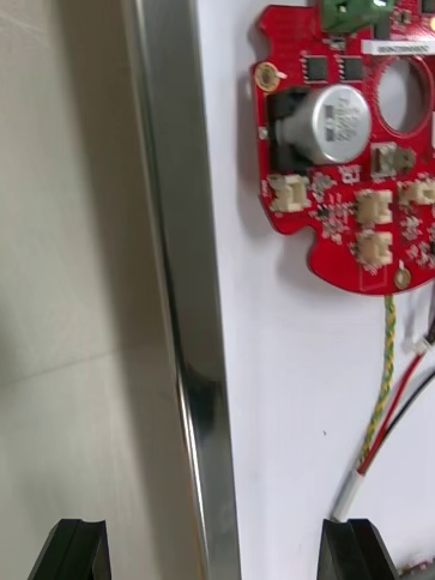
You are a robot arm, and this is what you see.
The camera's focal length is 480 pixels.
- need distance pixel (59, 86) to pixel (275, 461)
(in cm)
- 14.2 cm
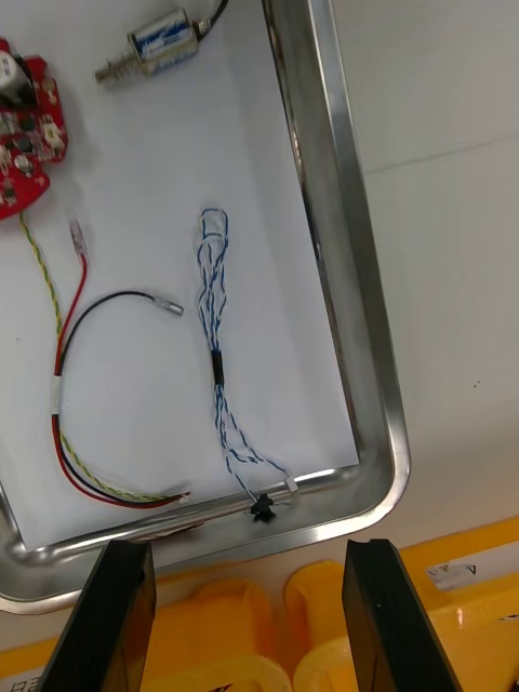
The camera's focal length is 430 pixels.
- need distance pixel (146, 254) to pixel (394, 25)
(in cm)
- 17.8 cm
